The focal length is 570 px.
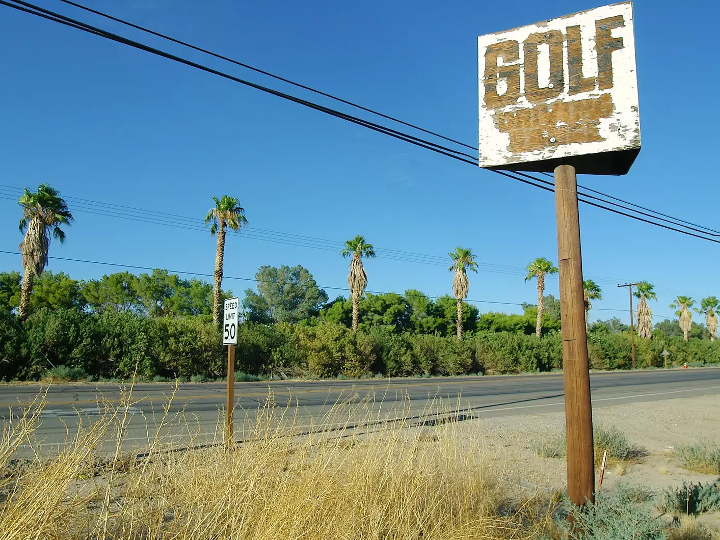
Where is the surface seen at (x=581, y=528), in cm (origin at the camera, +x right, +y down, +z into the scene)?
(160, 187, 417)

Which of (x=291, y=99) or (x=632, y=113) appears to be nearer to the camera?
(x=632, y=113)

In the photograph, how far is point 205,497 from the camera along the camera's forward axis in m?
3.77

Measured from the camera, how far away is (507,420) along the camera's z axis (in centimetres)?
1396

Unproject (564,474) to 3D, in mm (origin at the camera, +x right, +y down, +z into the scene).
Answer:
(2707, 2702, 7619)

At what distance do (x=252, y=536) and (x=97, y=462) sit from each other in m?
3.87

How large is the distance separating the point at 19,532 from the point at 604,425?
12.6 meters

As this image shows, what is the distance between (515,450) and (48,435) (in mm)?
7607

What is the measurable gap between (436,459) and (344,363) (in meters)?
28.8

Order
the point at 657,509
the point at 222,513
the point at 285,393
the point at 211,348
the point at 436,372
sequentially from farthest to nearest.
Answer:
the point at 436,372 > the point at 211,348 > the point at 285,393 > the point at 657,509 > the point at 222,513

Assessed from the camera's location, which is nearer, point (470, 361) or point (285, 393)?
point (285, 393)

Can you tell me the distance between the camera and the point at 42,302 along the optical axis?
61.4m

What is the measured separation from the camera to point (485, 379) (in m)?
33.8

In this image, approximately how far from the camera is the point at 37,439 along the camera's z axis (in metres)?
9.03

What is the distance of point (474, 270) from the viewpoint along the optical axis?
178ft

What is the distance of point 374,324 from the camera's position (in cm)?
7089

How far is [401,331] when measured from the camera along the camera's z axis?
71.5 m

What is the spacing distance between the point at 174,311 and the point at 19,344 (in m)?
50.8

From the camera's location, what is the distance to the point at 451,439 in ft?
17.6

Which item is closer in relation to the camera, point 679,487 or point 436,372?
point 679,487

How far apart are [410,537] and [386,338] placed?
33266 mm

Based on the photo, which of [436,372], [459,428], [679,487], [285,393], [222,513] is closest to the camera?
[222,513]

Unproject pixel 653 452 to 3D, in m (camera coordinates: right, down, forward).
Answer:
(5.20, 3.23, 10.26)
